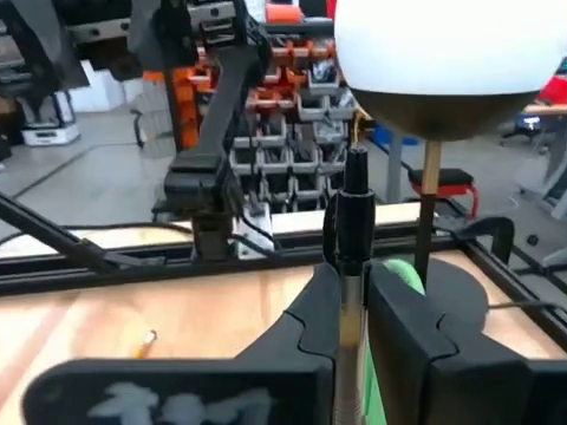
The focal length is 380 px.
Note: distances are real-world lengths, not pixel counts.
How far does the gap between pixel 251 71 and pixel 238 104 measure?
0.247ft

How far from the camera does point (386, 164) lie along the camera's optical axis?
10.825ft

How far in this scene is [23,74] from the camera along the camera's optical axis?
10.47 inches

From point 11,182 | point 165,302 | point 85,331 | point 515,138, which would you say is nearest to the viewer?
point 85,331

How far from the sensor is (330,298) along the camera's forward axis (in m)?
0.081

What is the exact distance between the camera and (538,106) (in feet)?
6.722

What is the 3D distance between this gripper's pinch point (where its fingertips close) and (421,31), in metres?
0.235

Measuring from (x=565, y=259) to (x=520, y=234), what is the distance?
0.379 metres

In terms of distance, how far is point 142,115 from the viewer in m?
2.579

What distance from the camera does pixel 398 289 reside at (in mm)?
85

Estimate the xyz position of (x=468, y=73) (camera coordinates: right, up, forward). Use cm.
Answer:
(13.4, 10.0, 26.5)

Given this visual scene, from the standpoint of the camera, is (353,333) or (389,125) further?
(389,125)

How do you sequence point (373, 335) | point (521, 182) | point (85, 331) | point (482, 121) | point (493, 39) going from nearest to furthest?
point (373, 335) → point (493, 39) → point (482, 121) → point (85, 331) → point (521, 182)

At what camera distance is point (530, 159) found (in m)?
3.512

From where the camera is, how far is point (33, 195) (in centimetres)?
324.1

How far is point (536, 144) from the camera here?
395.7cm

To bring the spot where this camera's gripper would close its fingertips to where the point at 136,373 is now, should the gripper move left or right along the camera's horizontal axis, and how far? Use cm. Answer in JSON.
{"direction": "left", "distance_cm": 3.3}

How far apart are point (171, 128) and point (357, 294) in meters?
2.566

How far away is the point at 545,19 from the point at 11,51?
35.9 centimetres

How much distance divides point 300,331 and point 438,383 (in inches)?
0.94

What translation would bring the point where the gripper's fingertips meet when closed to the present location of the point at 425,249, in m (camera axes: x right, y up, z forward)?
(0.137, -0.022, 0.299)

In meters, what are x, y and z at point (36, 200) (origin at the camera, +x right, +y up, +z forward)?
(-1.943, 0.097, 3.153)

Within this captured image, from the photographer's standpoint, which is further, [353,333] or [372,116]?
[372,116]

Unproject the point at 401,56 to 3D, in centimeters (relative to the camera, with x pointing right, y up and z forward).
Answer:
(8.9, 11.8, 28.1)

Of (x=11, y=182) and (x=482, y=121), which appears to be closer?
(x=482, y=121)

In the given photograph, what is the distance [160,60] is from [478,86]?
0.221 m

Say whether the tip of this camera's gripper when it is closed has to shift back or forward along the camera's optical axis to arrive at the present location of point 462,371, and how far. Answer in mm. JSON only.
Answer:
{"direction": "back", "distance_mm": 60}
